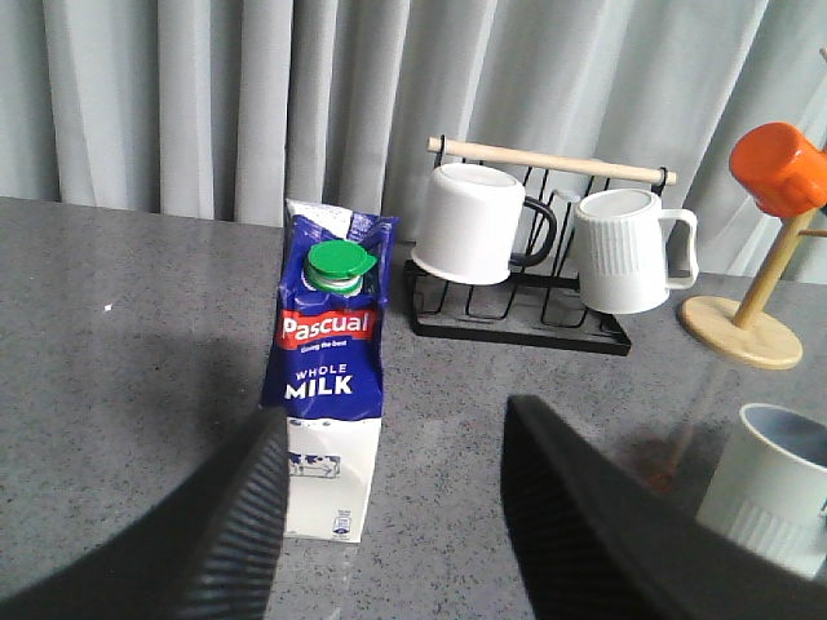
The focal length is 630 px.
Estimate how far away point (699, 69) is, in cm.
75.0
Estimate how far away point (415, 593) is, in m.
0.384
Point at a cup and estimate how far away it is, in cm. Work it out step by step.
Location: (618, 251)
Edge pixels: (635, 189), (635, 311)
Span in the image = 311 - 189 = 122 px
Real span ≈ 11.6 cm
Depth = focal length × real span / span in the image = 630 × 11.6 / 122 = 59.9 cm
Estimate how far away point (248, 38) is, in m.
0.653
